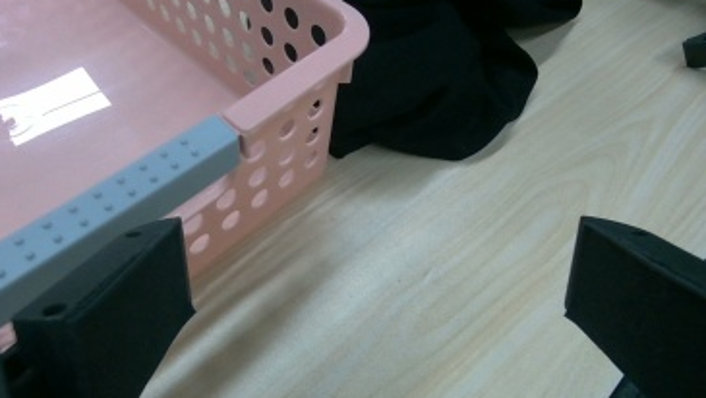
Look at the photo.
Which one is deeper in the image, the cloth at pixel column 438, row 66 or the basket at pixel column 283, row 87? The cloth
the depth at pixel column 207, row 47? 22.3 centimetres
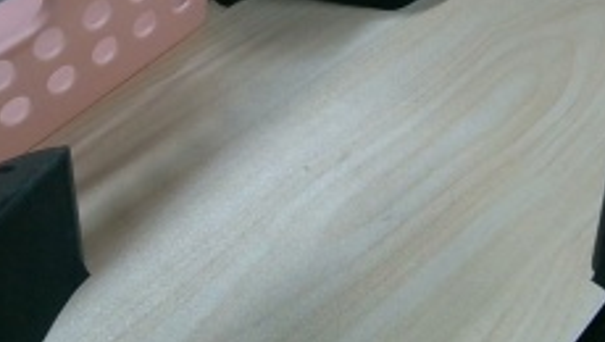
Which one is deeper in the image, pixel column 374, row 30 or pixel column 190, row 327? Pixel column 374, row 30
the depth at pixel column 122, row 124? 17.7 centimetres
